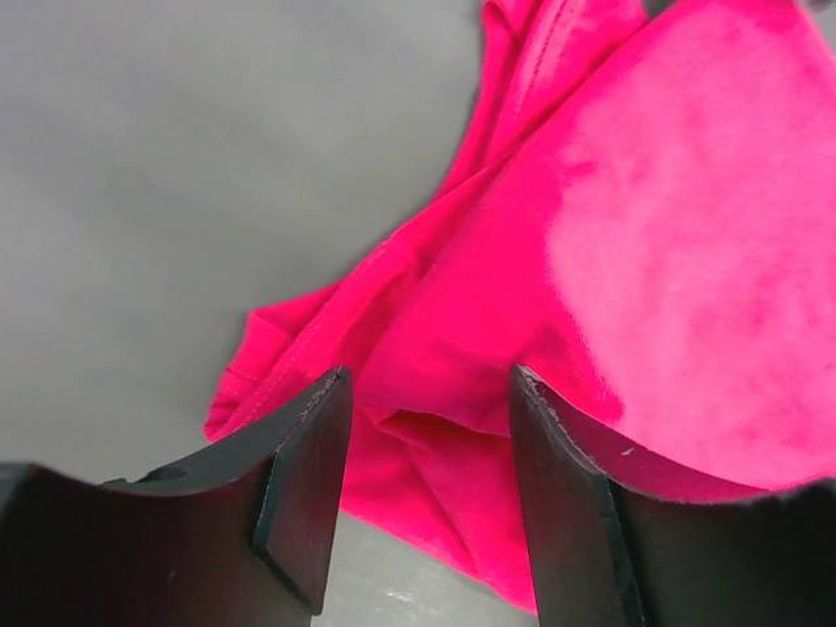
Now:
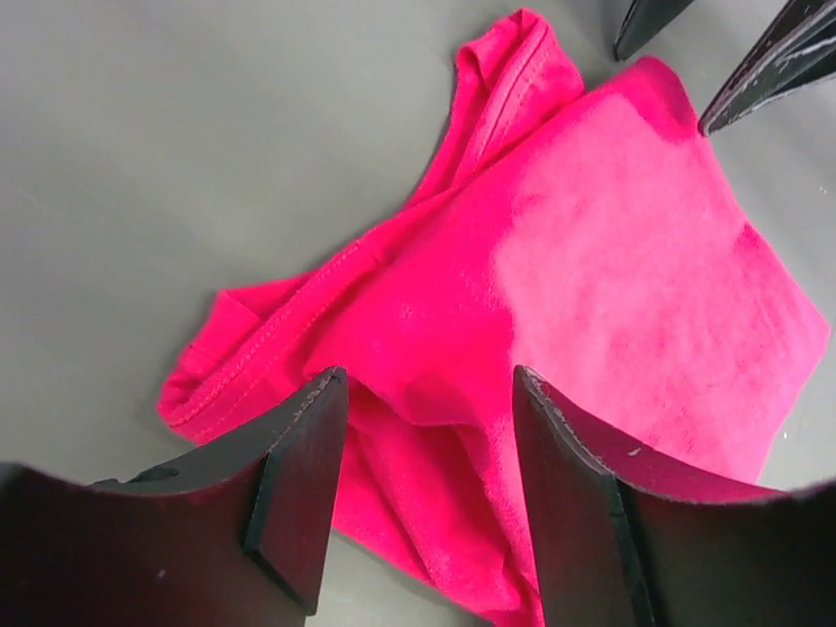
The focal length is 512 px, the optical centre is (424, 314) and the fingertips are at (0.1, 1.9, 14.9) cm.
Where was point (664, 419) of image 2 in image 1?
[764, 410]
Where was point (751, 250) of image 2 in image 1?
out of view
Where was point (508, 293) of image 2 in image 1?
[565, 280]
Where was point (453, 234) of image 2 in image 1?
[493, 223]
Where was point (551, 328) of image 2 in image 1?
[618, 315]
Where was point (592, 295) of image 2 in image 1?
[661, 272]
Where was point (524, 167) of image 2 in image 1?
[568, 131]
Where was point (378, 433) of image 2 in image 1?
[431, 445]
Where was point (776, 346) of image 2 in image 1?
out of view
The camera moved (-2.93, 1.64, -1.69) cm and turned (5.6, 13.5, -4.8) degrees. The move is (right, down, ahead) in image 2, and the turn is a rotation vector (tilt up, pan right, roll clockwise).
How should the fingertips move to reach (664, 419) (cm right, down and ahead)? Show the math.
Same point in image 1: (764, 410)
Lens distortion: small
Corrected for the turn = (764, 410) rotated by (-5.6, -13.5, 4.8) degrees = (607, 470)
Disparity in x = 607 - 664 = -57 px
Pixels from centre = 607 - 424 = 183 px
Depth = (focal length * move right - pixels from centre * move ahead) / disparity = (512 * (-2.93) - 183 * (-1.69)) / (-57) = (-1500.16 - (-309.27)) / (-57) = -1190.89 / (-57) = 20.9 cm
Right of the camera ~ 9.9 cm
Down from the camera ~ 4.4 cm
Offset = (right, down, depth) - fingertips = (9.9, 4.4, 20.9) - (0.1, 1.9, 14.9) = (9.8, 2.5, 6.0) cm
Is that point where the fingertips would close? no
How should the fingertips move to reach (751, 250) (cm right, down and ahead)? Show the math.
Same point in image 1: out of view, so can't triangulate
Estimated depth ~ 26.1 cm
Right of the camera ~ 16.9 cm
Down from the camera ~ -3.3 cm
Offset = (right, down, depth) - fingertips = (16.9, -3.3, 26.1) - (0.1, 1.9, 14.9) = (16.8, -5.2, 11.2) cm
Is that point where the fingertips would close? no
